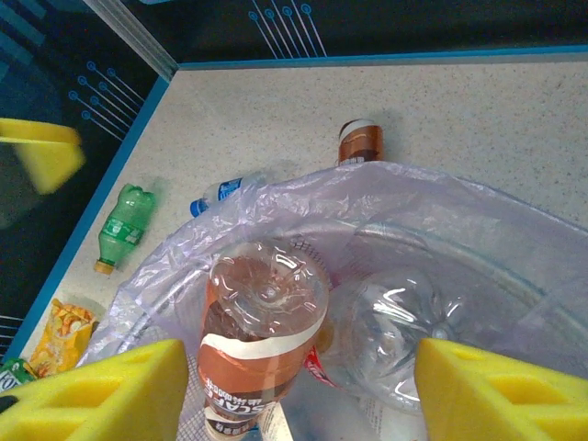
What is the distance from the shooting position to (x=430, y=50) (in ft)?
1.78

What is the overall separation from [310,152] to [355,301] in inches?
16.83

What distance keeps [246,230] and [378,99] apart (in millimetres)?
439

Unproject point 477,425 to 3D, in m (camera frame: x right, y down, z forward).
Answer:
(0.033, 0.037, 0.065)

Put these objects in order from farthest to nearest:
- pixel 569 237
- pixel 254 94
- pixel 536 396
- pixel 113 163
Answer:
1. pixel 113 163
2. pixel 254 94
3. pixel 569 237
4. pixel 536 396

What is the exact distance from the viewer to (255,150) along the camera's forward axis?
61.5 cm

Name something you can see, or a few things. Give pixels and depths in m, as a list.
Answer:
- bin [514,231]: 0.123 m

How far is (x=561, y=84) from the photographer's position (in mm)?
435

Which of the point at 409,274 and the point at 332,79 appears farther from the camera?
the point at 332,79

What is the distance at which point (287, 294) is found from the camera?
164mm

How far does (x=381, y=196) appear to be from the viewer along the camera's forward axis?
14.9 cm

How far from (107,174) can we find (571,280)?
850 millimetres

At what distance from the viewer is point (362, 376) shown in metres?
0.16

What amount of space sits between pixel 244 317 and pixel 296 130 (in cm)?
48.2

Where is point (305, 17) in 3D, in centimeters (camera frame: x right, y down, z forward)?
(1.7, -33.7, 58.4)

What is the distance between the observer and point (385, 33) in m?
0.55

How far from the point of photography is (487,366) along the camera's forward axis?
0.242 ft

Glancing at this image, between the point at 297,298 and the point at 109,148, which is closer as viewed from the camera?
the point at 297,298
